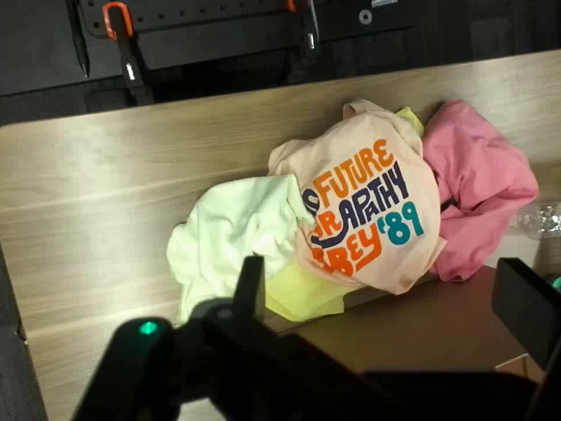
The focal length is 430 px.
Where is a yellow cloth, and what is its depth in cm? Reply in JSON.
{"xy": [405, 113], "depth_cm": 66.9}
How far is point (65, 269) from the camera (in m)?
0.594
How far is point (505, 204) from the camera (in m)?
0.677
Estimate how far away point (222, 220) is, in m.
0.600
